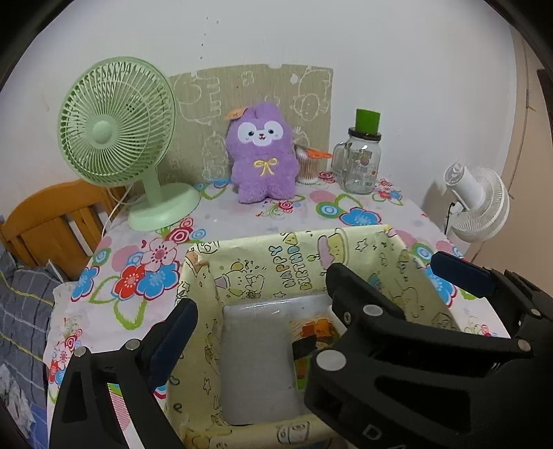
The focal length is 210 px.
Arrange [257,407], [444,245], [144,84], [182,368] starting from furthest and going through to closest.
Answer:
1. [444,245]
2. [144,84]
3. [257,407]
4. [182,368]

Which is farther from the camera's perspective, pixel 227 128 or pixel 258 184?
pixel 227 128

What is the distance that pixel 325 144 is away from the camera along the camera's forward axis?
0.499m

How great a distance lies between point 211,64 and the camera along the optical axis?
32.4cm

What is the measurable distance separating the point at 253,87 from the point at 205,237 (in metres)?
0.345

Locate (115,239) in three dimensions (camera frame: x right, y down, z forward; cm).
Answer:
(-32.5, -0.4, 33.5)

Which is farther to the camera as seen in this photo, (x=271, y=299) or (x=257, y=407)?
(x=271, y=299)

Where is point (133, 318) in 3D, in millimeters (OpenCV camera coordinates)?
(-186, 99, 214)

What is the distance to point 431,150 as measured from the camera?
53.9cm

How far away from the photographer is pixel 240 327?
0.208 m

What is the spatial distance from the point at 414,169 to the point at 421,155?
0.059 metres

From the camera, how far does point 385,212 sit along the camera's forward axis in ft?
1.276

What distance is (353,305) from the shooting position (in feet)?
0.253

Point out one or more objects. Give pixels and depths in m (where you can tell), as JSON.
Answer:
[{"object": "yellow cartoon-print box", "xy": [297, 257], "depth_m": 0.194}, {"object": "orange-and-green packet", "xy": [313, 333], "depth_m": 0.175}, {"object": "green desk fan", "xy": [118, 138], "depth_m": 0.206}, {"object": "wooden chair", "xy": [52, 221]}, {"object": "green cap", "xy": [367, 121], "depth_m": 0.347}, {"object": "purple plush toy", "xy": [263, 157], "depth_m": 0.376}]

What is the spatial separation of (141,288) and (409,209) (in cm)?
52.2

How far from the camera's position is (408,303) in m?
0.156

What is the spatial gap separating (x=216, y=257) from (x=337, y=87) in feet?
1.597

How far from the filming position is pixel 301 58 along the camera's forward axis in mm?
347
